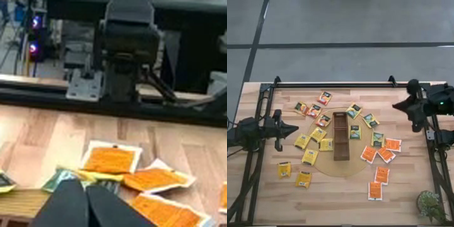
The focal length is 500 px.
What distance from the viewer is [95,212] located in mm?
88

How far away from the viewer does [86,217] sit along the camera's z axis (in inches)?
3.35

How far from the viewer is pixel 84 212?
0.287ft

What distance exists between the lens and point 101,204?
0.092m
